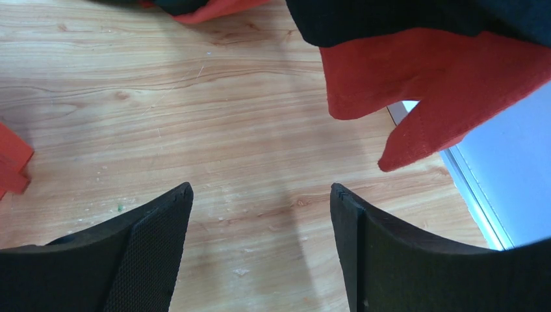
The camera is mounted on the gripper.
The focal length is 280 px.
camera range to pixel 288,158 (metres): 0.222
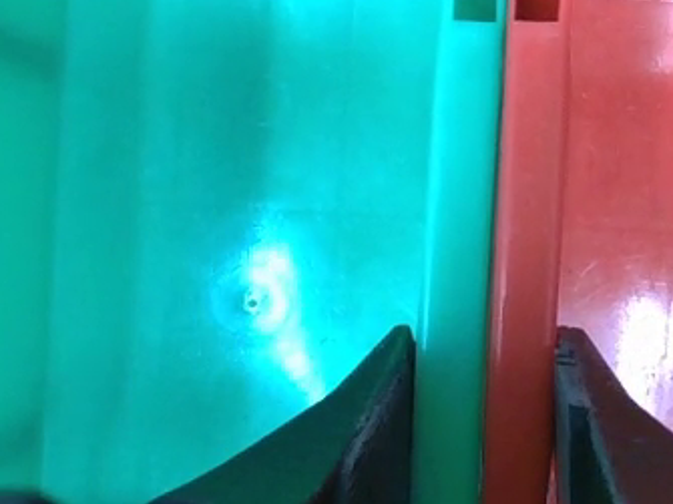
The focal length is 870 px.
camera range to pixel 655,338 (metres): 0.193
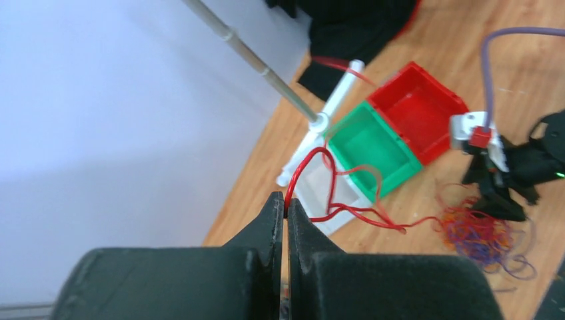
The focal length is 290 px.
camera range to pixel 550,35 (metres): 0.528
